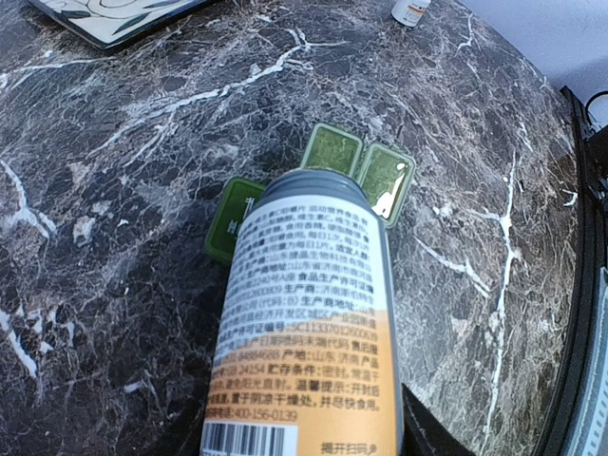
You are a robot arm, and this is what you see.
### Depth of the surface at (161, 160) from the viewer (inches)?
6.7 in

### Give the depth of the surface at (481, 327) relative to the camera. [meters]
0.185 m

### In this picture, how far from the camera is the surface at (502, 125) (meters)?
0.282 m

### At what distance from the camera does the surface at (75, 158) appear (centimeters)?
15.5 cm

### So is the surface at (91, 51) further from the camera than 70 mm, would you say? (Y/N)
Y

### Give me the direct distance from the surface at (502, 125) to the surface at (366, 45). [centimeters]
16.3 cm

